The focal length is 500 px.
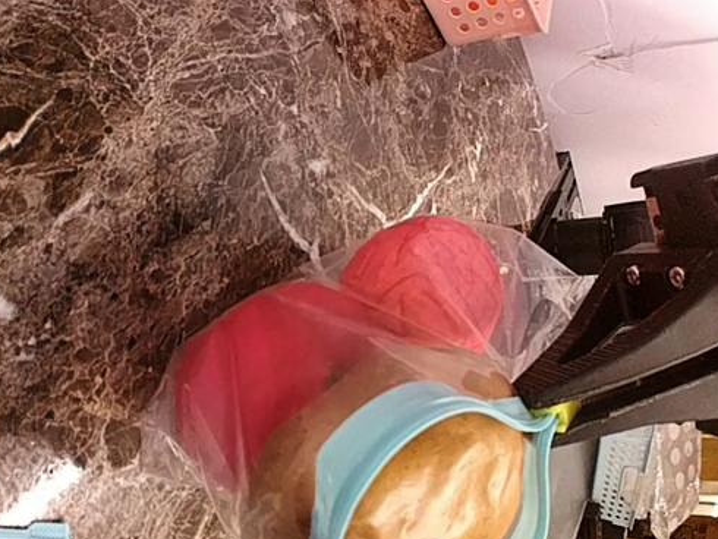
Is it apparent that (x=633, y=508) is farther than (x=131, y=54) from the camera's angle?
Yes

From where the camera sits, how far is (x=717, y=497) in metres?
3.128

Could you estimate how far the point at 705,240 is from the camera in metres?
0.133

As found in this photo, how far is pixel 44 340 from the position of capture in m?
0.135

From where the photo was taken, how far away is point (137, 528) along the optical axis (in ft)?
0.496

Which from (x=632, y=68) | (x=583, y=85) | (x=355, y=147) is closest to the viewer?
(x=355, y=147)

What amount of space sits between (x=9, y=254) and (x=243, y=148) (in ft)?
0.356

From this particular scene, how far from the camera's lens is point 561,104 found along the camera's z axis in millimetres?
649

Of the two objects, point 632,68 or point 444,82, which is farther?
point 632,68

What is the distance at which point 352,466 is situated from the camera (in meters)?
0.087

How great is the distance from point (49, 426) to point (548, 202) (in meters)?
0.549

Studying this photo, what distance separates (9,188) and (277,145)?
12.3 centimetres

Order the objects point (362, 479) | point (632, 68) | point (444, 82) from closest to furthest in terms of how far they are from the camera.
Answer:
point (362, 479)
point (444, 82)
point (632, 68)

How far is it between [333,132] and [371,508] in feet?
0.673

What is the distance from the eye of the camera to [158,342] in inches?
6.66

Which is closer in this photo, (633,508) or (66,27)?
(66,27)

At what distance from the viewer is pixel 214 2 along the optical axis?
0.198 m

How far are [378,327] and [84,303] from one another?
0.097 m

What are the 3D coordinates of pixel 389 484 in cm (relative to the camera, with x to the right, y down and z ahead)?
(0.6, 4.2, 9.2)

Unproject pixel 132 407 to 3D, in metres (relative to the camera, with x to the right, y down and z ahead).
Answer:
(-0.079, 0.048, 0.158)

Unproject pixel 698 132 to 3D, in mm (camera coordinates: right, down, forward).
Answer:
(468, -194, 569)

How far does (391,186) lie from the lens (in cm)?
29.5

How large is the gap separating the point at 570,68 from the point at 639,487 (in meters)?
0.614
